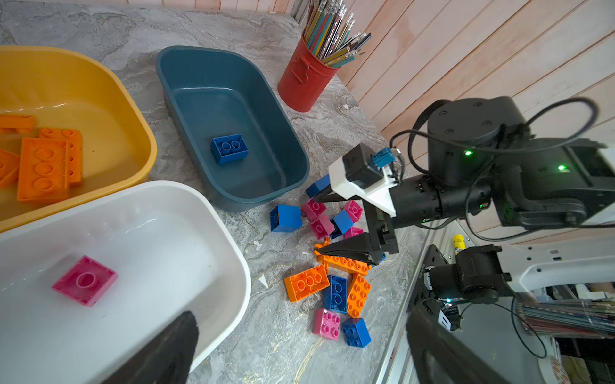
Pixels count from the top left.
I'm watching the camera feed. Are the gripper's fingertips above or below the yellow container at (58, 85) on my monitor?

Below.

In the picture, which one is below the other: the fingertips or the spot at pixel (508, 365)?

The spot at pixel (508, 365).

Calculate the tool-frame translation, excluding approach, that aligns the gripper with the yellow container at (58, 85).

Left: 26.9 centimeters, up: 8.6 centimeters.

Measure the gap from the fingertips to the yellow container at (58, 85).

35.3 centimeters.

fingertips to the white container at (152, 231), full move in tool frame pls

Left: 17.5 centimeters, down: 6.1 centimeters, forward: 15.5 centimeters.

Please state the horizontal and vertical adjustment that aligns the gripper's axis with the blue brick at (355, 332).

Right: 8.4 centimeters, down: 22.2 centimeters.

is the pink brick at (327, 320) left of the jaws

No.

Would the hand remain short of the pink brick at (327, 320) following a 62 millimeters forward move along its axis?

Yes.

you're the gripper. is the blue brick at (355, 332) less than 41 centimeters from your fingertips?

Yes.

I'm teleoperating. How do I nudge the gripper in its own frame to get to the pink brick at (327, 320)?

Right: 4.2 centimeters, down: 20.1 centimeters, forward: 14.3 centimeters.

